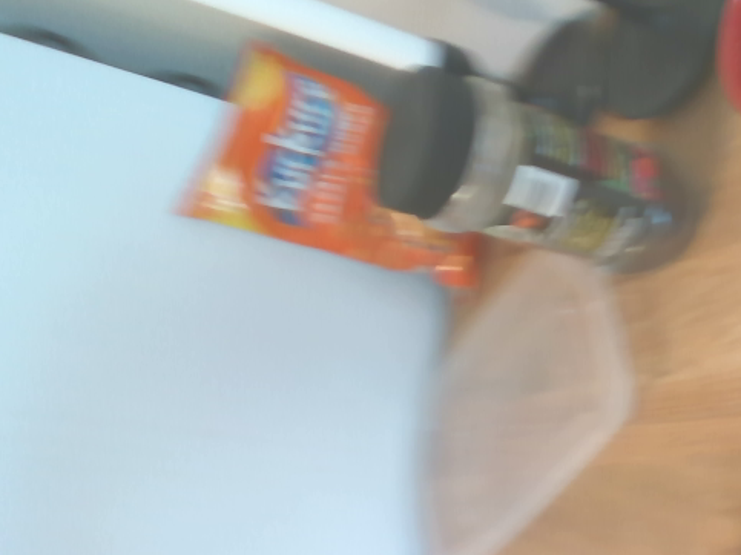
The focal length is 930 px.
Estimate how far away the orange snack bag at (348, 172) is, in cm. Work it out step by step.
Real size: about 11.4 cm
Edges: (327, 251), (369, 95)
Size in the image = sqrt((369 - 327)^2 + (251 - 95)^2) = 162 px
Distance = focal length * real size / size in the image = 930 * 11.4 / 162 = 65.4 cm
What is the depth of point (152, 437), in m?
0.58
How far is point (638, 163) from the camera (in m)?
0.45
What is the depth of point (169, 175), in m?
0.62
